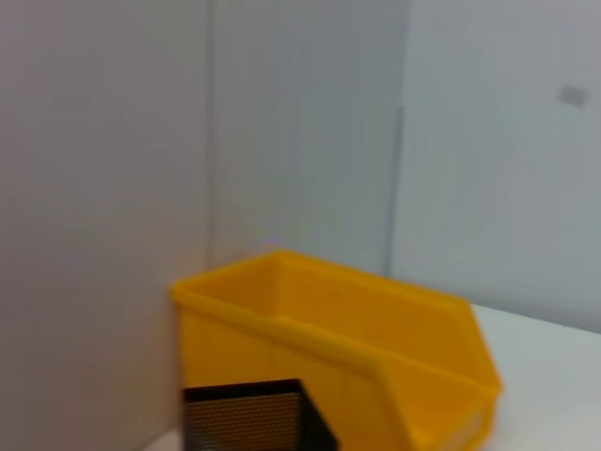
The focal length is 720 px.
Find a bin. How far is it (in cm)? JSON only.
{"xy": [405, 424], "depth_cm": 44.5}
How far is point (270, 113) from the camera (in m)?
0.626
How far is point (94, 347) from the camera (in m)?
0.484
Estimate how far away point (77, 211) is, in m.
0.448
